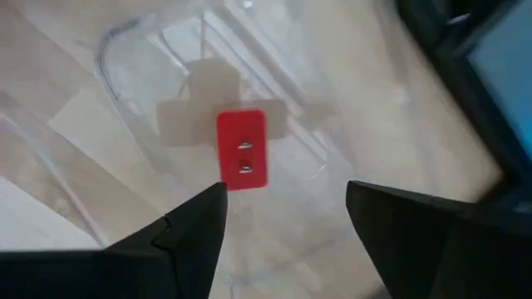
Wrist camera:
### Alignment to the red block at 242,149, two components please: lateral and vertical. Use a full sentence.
The end effector points straight at the red block at 242,149 after shifting 23 millimetres left and 2 millimetres up.

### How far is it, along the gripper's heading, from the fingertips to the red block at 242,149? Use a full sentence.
Along the tool axis, the red block at 242,149 sits beyond the tool tip by 48 millimetres.

